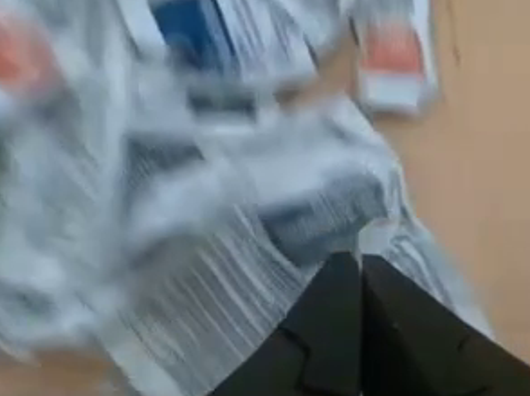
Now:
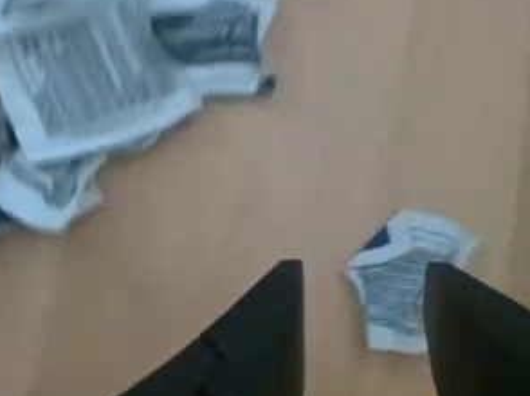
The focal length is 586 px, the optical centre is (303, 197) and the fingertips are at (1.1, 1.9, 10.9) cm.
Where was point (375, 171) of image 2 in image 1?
out of view
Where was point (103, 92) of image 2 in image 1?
[238, 334]
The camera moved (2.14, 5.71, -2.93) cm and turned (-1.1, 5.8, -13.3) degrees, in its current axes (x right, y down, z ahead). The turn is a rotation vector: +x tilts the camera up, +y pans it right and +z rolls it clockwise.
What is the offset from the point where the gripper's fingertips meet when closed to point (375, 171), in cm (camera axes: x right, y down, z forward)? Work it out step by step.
In image 1: out of view, so can't triangulate
Depth by eye ≈ 20.0 cm
Right of the camera = (x − centre x) × depth / focal length = (375 − 303) × 20.0 / 586 = 2.5 cm
Down from the camera = (y − centre y) × depth / focal length = (171 − 197) × 20.0 / 586 = -0.9 cm
Offset = (right, down, depth) − fingertips = (2.5, -0.9, 20.0) − (1.1, 1.9, 10.9) = (1.4, -2.8, 9.1) cm
Between the fingers? no
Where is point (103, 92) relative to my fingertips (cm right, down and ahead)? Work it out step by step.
In image 1: (238, 334)
Lens distortion: small
Without the rotation = (238, 334) rotated by (1.1, -5.8, 13.3) degrees = (149, 299)
Shift in y = 299 − 92 = 207 px
Pixels from centre = 299 − 197 = 102 px
Depth = (focal length × move down − pixels from centre × move ahead) / shift = (586 × 5.71 − 102 × (-2.93)) / 207 = (3346.06 − (-298.86)) / 207 = 3644.92 / 207 = 17.6 cm
Right of the camera = (x − centre x) × depth / focal length = (103 − 303) × 17.6 / 586 = -6.0 cm
Down from the camera = (y − centre y) × depth / focal length = (92 − 197) × 17.6 / 586 = -3.2 cm
Offset = (right, down, depth) − fingertips = (-6.0, -3.2, 17.6) − (1.1, 1.9, 10.9) = (-7.1, -5.1, 6.7) cm
Between the fingers? no
